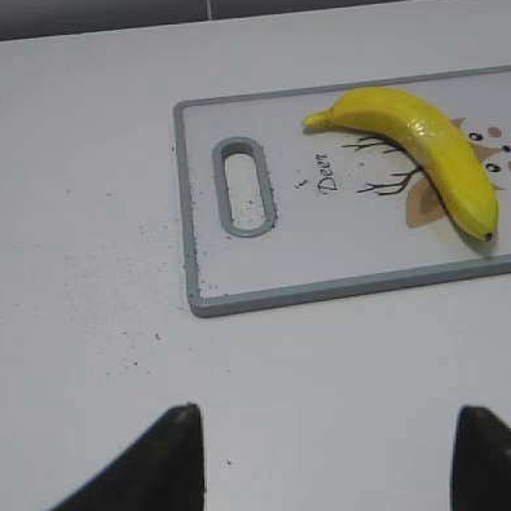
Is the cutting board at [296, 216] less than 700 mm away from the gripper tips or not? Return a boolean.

True

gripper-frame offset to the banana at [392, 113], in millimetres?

54 to the right, then 26 up, then 401 forward

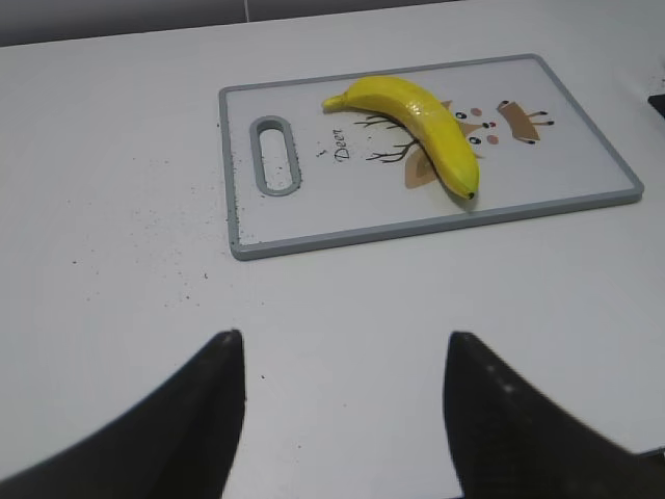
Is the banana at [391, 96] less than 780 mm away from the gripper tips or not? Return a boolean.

True

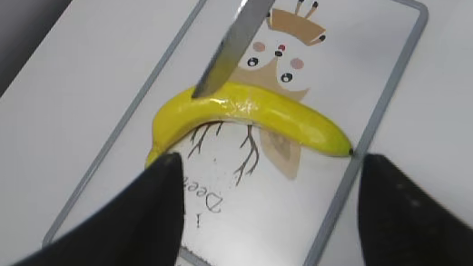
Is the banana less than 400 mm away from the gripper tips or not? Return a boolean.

True

